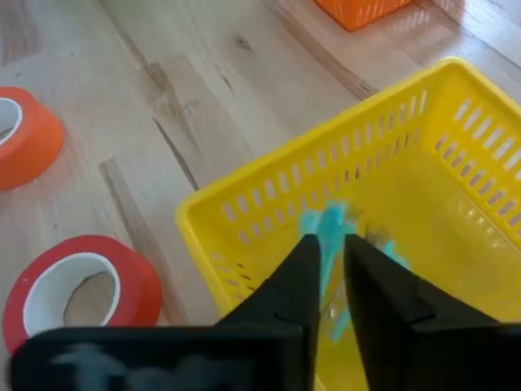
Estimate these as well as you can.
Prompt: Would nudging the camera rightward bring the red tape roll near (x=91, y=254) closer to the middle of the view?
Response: no

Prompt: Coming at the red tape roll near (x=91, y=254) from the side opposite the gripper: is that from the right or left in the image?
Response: left

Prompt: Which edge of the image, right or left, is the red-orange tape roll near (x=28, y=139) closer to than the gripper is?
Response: left

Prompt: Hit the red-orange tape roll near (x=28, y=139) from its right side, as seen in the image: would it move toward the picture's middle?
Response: no

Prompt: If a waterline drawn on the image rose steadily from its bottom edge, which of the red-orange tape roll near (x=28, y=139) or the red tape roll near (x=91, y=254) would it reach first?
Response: the red tape roll

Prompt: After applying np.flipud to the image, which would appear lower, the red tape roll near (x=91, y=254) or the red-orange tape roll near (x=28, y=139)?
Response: the red-orange tape roll

